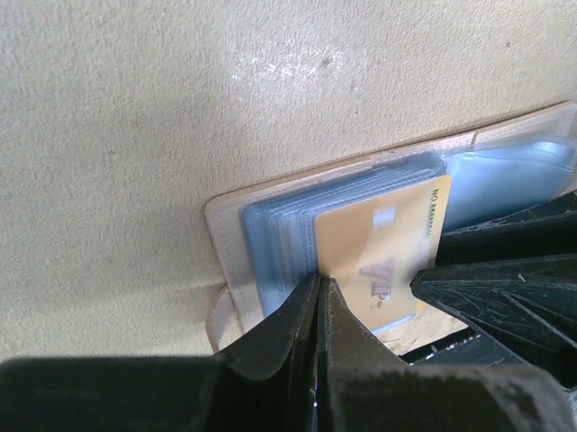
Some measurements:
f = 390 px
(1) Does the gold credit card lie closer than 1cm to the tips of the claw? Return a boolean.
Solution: false
